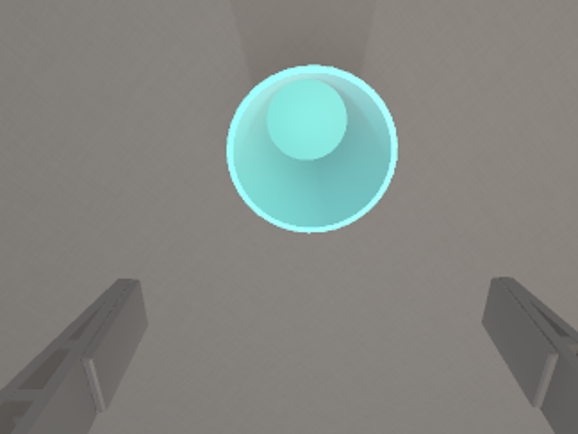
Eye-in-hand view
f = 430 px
camera range to the point at (462,125) (centimeters):
30
camera range to the cup seen at (311,149) (centimeters):
31
camera range to the point at (254,309) (centimeters):
37
camera range to the point at (509,202) (centimeters):
33
camera range to the point at (544,52) (centimeters):
28
camera range to the point at (391,65) (centimeters):
29
the point at (15,29) depth (from camera) (centimeters):
28
measured depth of the point at (546,54) (centimeters):
28
